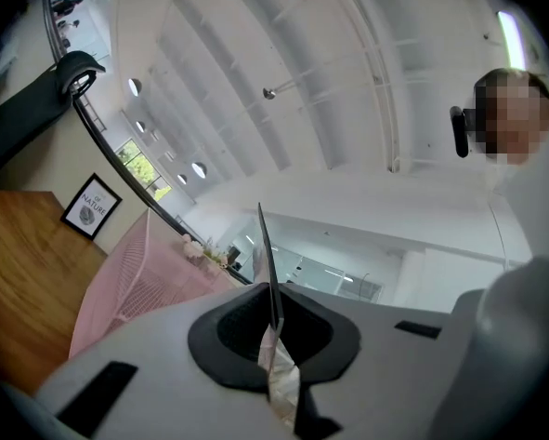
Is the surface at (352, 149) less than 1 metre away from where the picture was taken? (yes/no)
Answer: No
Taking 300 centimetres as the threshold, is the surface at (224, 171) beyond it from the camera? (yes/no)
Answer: Yes
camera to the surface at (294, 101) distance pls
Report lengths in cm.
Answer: I'd estimate 197.9 centimetres.
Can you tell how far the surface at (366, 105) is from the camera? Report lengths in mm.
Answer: 1473 millimetres.
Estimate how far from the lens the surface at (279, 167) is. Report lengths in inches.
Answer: That's 143.7 inches.
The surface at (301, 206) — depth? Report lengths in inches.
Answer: Somewhere near 92.3 inches.
